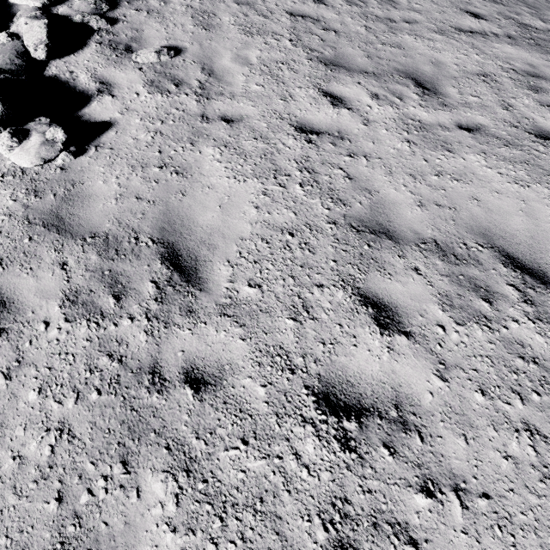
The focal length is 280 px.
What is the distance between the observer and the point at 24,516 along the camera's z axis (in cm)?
212

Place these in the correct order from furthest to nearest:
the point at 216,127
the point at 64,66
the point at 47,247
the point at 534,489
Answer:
the point at 64,66 → the point at 216,127 → the point at 47,247 → the point at 534,489

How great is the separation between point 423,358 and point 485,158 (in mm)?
3623

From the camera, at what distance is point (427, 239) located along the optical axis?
3520 mm

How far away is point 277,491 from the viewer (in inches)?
87.7

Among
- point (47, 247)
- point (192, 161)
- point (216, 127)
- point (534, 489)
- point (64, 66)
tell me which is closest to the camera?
point (534, 489)

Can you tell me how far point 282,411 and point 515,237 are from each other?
3641 millimetres

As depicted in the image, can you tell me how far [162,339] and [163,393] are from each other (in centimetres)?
52

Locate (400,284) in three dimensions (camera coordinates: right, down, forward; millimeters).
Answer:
(1447, 114, 3160)

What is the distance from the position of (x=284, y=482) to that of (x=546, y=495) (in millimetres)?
2109

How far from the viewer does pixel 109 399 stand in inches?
100

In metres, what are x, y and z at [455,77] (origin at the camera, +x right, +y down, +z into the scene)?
(3.68, -4.02, 5.60)

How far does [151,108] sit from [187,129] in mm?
850

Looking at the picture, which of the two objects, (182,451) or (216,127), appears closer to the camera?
(182,451)

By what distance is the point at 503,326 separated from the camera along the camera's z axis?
2947 mm

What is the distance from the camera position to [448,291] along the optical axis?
3.14m

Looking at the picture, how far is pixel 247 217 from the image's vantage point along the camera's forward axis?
362 centimetres

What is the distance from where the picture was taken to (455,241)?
3.52 meters

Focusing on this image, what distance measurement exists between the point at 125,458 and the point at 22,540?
0.81 metres

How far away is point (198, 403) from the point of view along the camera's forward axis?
2545 mm

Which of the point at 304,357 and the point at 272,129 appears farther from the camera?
the point at 272,129

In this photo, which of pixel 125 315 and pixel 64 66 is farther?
pixel 64 66

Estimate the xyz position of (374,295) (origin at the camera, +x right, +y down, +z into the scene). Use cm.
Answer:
(111, 23, 308)
